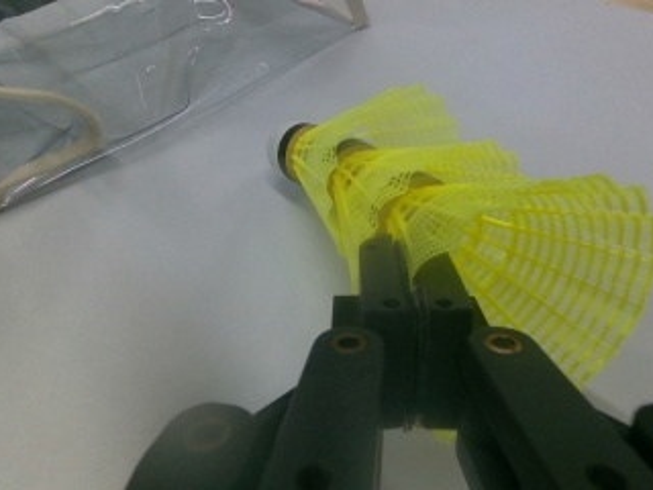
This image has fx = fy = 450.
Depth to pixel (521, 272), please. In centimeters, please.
13.0 cm
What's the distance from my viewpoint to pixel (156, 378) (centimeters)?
15.7 cm
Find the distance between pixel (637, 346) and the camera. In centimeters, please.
12.8 cm
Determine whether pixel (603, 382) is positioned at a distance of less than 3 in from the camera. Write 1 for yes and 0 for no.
0
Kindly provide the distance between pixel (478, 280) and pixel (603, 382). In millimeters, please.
45 mm
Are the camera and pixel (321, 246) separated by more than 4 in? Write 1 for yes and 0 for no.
1
